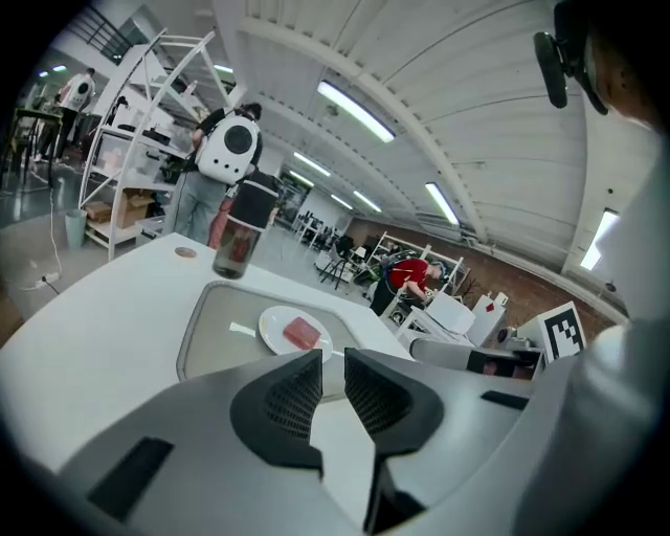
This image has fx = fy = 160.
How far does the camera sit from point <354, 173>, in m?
4.187 m
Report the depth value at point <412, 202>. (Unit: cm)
400.7 cm
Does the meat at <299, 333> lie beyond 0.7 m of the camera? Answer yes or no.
No
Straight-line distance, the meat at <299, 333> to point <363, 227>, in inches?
211.3 in
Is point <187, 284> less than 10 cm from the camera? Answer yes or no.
No
